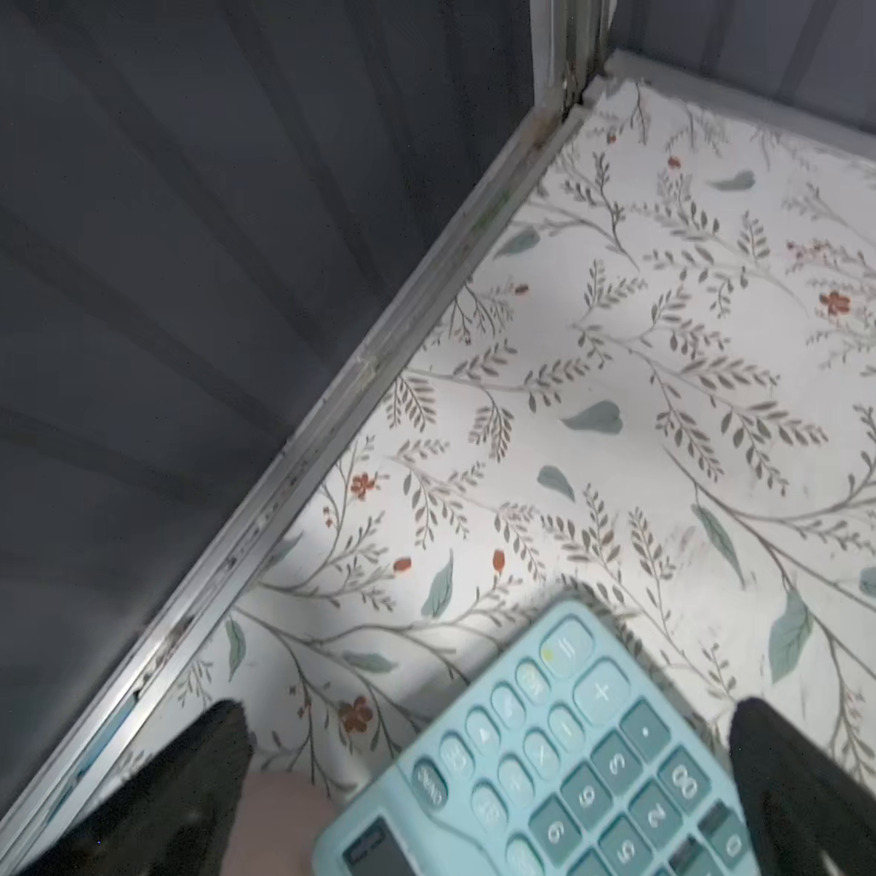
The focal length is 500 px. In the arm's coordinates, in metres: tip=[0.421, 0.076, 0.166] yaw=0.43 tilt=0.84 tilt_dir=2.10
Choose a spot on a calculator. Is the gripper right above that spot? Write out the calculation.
Calculator: pixel (561, 782)
Going straight down, the gripper lands at: (519, 680)
Gap right in the image ≈ 0.016 m
Gap up in the image ≈ -0.036 m
Image right, in the arm's axes = (cos(yaw), sin(yaw)) = (cos(0.43), sin(0.43)) = (0.909, 0.417)
Image up, in the arm's axes = (-sin(yaw), cos(yaw)) = (-0.417, 0.909)
Move = gap right × image right + gap up × image up = 0.016 × (0.909, 0.417) + (-0.036) × (-0.417, 0.909) = (0.030, -0.026) m
Goal = tip + move = (0.421, 0.076) + (0.030, -0.026) = (0.451, 0.050) m
Distance to move = √(0.030² + (-0.026)²) = 0.040 m
Lined up (within 0.02 m)? 0.040 ≥ 0.02, so no
